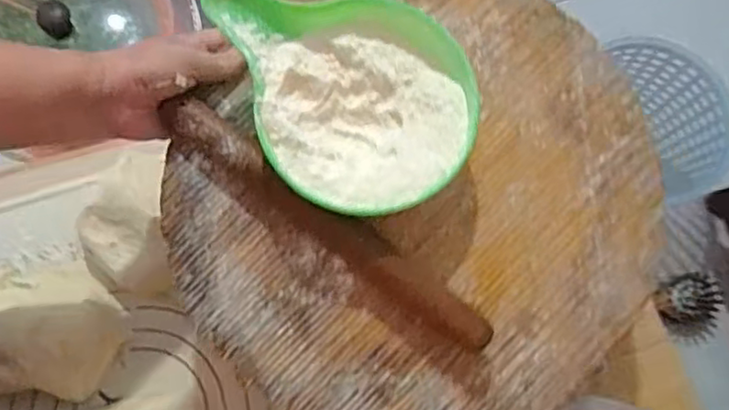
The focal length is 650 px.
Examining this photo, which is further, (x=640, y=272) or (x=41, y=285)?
(x=41, y=285)

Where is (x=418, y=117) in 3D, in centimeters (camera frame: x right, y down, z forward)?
(3.7, -6.0, 45.5)

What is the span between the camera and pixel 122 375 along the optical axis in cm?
59.0

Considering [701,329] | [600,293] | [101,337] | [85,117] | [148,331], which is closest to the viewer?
[85,117]

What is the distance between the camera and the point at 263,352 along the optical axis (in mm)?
460

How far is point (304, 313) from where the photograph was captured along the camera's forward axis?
1.529 feet

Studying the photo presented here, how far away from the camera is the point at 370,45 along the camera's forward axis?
0.462 meters

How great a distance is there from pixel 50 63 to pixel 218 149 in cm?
12.0

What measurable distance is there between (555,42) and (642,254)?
6.75 inches

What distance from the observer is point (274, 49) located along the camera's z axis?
452mm

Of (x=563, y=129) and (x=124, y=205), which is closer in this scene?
(x=563, y=129)

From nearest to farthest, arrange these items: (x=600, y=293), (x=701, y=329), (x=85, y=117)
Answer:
(x=85, y=117), (x=600, y=293), (x=701, y=329)

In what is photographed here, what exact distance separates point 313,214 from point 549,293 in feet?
0.593

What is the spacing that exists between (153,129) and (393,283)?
0.209 meters

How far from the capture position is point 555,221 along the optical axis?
0.489m

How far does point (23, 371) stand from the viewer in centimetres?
54.0

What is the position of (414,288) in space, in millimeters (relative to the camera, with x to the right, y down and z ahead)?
(34, 57, 443)

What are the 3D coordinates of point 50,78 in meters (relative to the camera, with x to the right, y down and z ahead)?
(-0.197, -0.080, 0.403)

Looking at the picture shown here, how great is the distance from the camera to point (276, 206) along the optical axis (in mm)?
481

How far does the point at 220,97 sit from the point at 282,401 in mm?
230

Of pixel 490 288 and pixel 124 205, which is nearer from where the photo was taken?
pixel 490 288

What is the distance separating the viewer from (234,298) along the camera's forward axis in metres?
0.467

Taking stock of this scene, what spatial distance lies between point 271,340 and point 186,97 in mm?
186
